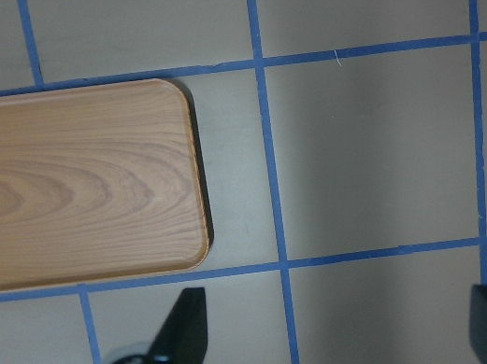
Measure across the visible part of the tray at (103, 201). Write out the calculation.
Actual span ≈ 22.4 cm
Edges: (83, 88), (106, 278)
Span in pixels = sqrt((106 - 83)^2 + (278 - 88)^2) = 191 px
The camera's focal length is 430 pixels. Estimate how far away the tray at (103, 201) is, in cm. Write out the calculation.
Depth = focal length * actual span / span in pixels = 430 * 22.4 / 191 = 50.4 cm
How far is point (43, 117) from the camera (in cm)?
47.9
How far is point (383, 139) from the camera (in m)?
0.49
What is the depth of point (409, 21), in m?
0.47
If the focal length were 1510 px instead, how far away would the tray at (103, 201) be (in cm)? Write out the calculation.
Depth = focal length * actual span / span in pixels = 1510 * 22.4 / 191 = 177.1 cm
